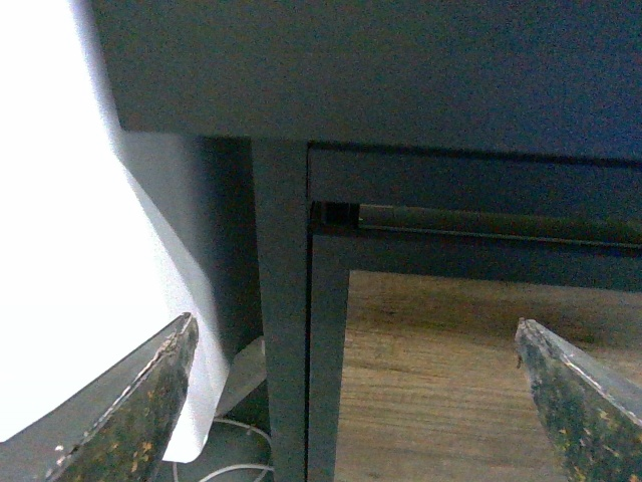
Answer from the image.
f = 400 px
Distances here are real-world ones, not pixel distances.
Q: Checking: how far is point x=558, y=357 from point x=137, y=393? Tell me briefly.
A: Estimated: 8.5 cm.
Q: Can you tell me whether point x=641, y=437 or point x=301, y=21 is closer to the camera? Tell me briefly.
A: It looks like point x=641, y=437 is nearer.
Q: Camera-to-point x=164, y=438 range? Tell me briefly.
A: Point x=164, y=438 sits about 8.5 cm away.
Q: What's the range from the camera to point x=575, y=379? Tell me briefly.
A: Around 7.9 cm.
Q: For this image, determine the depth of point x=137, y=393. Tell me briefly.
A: Close to 7.3 cm.
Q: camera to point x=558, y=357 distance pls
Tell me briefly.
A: Point x=558, y=357 sits about 8.4 cm away.
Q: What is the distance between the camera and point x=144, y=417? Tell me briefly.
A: Around 7.6 cm.
